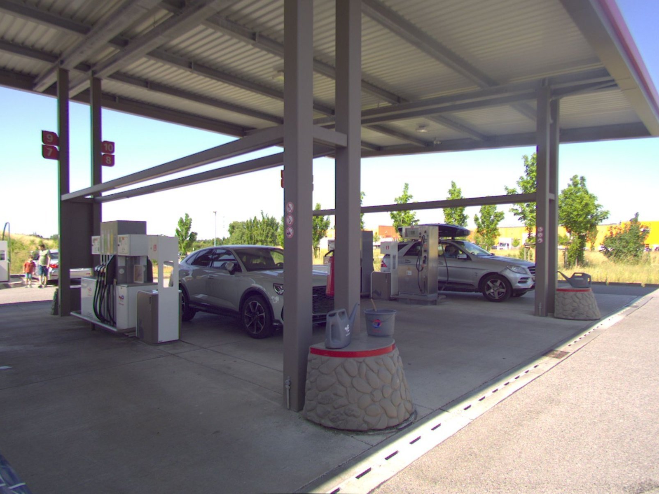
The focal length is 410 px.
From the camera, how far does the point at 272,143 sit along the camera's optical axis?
403cm

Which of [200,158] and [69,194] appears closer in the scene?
[200,158]

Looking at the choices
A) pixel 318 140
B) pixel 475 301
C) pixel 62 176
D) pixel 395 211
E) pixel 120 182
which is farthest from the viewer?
pixel 395 211

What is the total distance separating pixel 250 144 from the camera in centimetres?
412

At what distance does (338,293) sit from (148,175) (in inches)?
135

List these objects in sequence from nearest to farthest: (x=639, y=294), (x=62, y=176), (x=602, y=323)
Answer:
(x=602, y=323), (x=62, y=176), (x=639, y=294)

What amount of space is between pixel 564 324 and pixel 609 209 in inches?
933

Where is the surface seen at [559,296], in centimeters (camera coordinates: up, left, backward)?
(-105, -499, -921)

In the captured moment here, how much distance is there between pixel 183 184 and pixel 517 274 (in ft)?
28.2

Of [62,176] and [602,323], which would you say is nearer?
[602,323]

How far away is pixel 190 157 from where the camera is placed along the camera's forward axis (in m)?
4.91

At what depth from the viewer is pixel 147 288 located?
6.95 m

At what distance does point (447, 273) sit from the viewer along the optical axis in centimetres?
1207

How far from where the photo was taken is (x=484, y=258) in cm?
1155

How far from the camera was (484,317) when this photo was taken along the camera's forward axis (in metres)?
8.75

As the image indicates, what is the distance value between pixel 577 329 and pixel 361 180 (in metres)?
5.69

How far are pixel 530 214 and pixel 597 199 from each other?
8294 millimetres

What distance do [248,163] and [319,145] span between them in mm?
1669

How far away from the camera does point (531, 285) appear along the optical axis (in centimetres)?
1098

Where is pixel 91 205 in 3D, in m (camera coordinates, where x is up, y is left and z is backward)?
(0.98, 5.73, -9.60)

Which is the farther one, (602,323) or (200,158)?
(602,323)

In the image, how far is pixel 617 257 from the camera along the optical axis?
28250 millimetres

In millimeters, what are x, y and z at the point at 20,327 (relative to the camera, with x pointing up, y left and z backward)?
(-1571, 6186, -7940)
